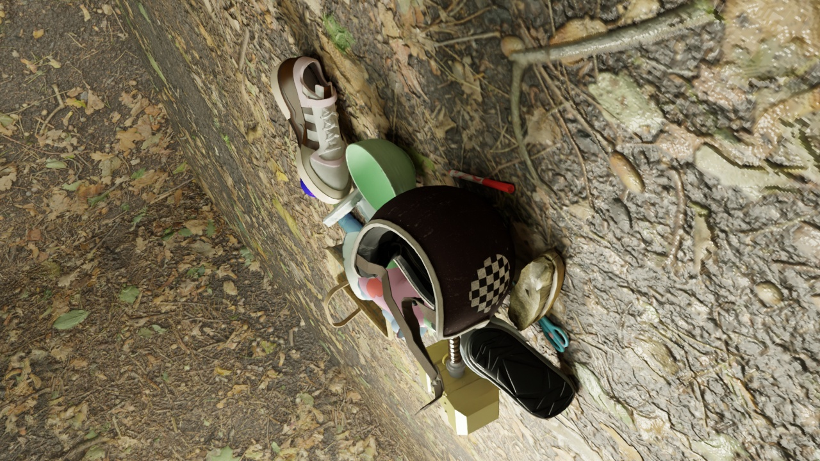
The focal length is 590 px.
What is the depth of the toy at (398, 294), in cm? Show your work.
Edges: (359, 278), (433, 330)
Real size ~ 16.5 cm
Apparent size = sqrt((433 - 359)**2 + (330 - 278)**2) = 90 px
Depth = focal length * real size / apparent size = 590 * 16.5 / 90 = 108.2 cm
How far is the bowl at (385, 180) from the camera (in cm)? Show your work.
Edges: (350, 144), (386, 202)
Real size ~ 12.1 cm
Apparent size = sqrt((386 - 350)**2 + (202 - 144)**2) = 68 px
Depth = focal length * real size / apparent size = 590 * 12.1 / 68 = 105.0 cm
